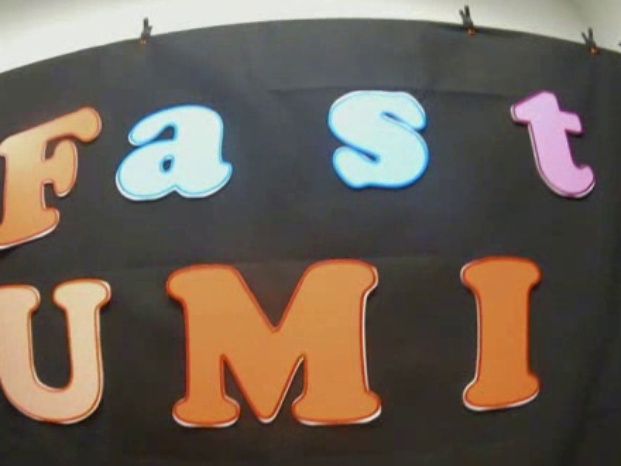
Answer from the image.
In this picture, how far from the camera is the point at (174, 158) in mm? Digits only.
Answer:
886
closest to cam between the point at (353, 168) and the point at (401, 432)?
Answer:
point at (401, 432)
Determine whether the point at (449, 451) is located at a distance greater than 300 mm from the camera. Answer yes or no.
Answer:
yes
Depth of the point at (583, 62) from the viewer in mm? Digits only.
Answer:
1017
